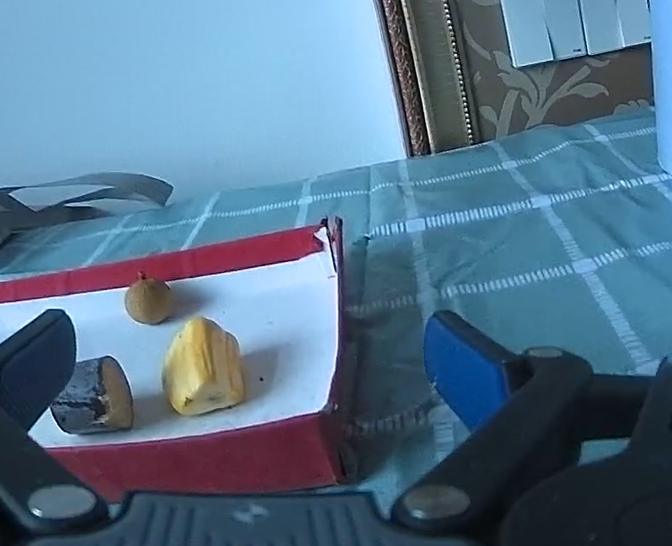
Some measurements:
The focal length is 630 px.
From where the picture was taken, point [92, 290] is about 406 millimetres away.
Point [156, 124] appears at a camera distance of 759 millimetres.
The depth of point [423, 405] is 267 millimetres.
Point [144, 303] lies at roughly 370 millimetres from the camera.
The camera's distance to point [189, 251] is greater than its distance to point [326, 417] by 179 millimetres.
